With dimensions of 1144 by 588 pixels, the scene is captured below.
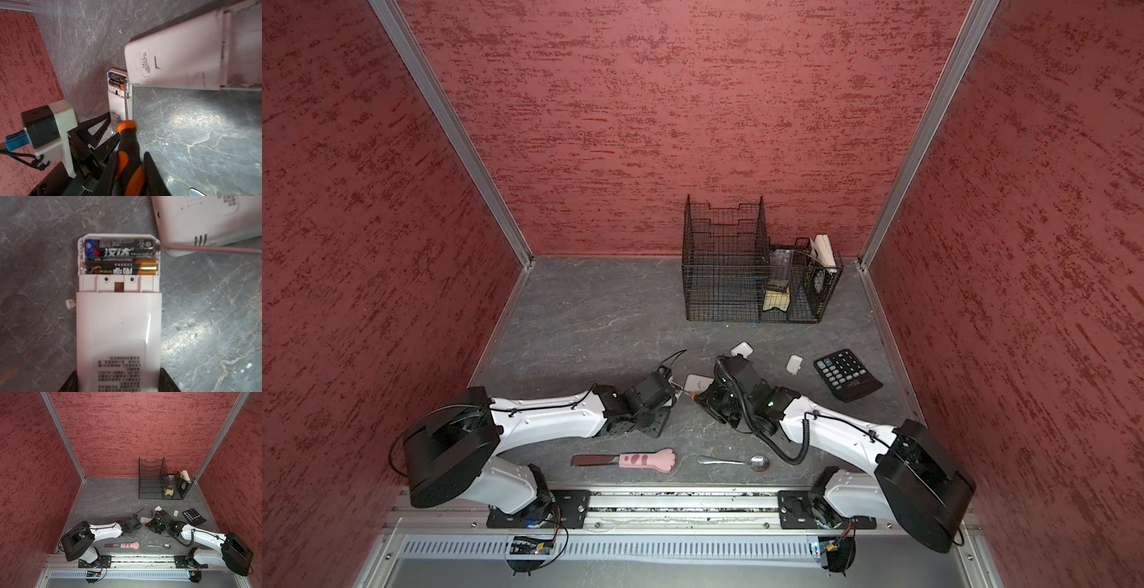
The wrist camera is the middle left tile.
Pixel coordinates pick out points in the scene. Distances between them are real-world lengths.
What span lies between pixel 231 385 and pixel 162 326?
0.066 m

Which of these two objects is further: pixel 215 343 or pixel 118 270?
pixel 215 343

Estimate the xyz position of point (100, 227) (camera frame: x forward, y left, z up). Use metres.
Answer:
(0.096, 0.022, 0.044)

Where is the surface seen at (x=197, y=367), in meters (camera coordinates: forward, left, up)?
(0.102, -0.048, -0.050)

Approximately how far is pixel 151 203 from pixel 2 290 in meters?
0.121

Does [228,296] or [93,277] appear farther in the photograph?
[228,296]

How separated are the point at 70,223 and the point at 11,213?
4.3 cm

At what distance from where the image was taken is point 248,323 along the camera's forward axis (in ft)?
0.346

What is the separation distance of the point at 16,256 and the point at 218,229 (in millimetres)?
133

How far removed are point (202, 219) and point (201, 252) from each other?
0.023 meters

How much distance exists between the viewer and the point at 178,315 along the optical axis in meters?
0.101

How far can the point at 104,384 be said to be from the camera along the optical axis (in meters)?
0.078

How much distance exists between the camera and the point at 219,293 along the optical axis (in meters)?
0.103

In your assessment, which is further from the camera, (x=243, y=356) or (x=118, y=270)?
(x=243, y=356)

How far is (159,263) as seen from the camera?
0.089 m

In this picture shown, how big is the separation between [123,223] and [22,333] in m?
0.105

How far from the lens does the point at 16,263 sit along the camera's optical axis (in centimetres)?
9.0

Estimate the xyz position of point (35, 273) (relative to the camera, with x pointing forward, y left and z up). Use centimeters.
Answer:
(9.1, 6.9, 1.4)

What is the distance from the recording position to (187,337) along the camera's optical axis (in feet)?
0.332

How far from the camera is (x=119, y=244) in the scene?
84mm

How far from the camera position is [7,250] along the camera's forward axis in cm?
8.9
